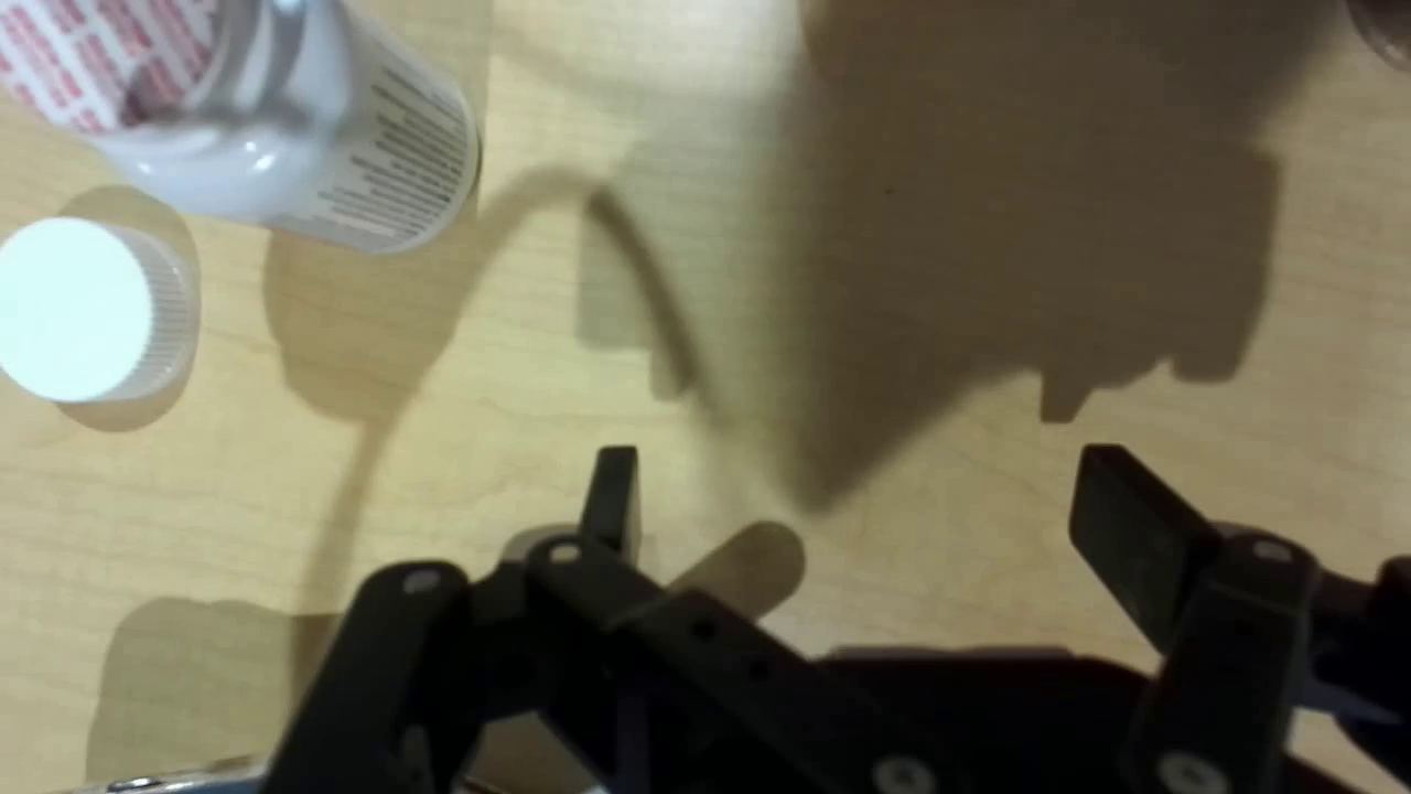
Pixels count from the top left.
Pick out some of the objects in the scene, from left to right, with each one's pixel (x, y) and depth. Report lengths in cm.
1. white bottle cap: [90, 311], 19.2 cm
2. white pill bottle: [305, 117], 13.5 cm

